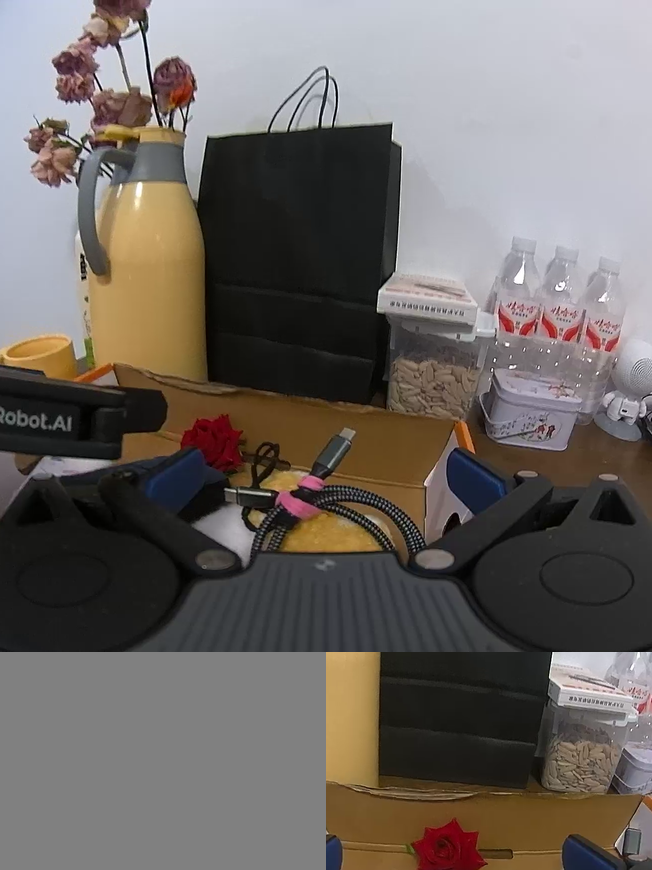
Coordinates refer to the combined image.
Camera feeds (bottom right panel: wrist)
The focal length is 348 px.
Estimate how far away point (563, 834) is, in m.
0.322
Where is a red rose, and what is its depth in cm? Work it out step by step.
Pixel: (449, 845)
Opposite edges: (415, 854), (476, 843)
Apparent size = sqrt((476 - 415)^2 + (854 - 843)^2) = 62 px
True size ≈ 5.3 cm
Depth = focal length * true size / apparent size = 348 * 5.3 / 62 = 29.7 cm
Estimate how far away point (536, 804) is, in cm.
30.3
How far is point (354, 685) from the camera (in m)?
0.293
